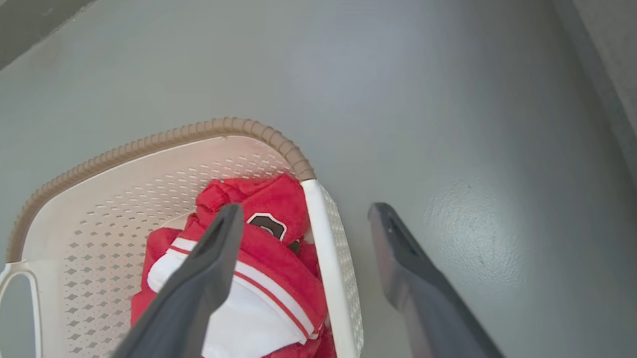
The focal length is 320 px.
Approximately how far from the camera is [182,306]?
0.068 meters

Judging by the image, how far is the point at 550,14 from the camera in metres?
0.275

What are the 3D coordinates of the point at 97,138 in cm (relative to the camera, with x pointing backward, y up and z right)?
(-41.9, 5.7, -30.7)

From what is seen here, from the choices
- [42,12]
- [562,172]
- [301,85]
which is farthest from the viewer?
[42,12]

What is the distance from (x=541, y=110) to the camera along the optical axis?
267mm

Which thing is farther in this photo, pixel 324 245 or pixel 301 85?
pixel 301 85

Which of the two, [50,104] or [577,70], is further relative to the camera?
[50,104]

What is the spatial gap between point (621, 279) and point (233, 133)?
11.54 inches

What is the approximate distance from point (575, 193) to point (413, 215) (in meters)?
0.119

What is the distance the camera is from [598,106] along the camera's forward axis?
10.04 inches

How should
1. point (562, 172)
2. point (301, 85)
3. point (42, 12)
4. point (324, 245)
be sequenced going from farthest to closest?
point (42, 12)
point (301, 85)
point (562, 172)
point (324, 245)

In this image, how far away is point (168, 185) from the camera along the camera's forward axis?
0.275 metres

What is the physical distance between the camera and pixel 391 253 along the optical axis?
0.086 metres

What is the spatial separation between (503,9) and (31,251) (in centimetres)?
47.0

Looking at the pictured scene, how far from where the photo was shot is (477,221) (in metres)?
0.270

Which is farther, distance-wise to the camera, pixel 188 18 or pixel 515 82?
pixel 188 18

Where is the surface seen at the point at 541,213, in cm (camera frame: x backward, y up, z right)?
(-25.7, -2.7, 17.3)

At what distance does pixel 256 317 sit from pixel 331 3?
316mm

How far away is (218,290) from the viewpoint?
3.28 inches

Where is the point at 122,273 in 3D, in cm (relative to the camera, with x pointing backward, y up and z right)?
(-32.1, -10.1, -20.9)

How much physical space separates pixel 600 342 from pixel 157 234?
0.377 meters

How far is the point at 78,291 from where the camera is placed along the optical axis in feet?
0.940

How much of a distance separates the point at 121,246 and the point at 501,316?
1.172ft
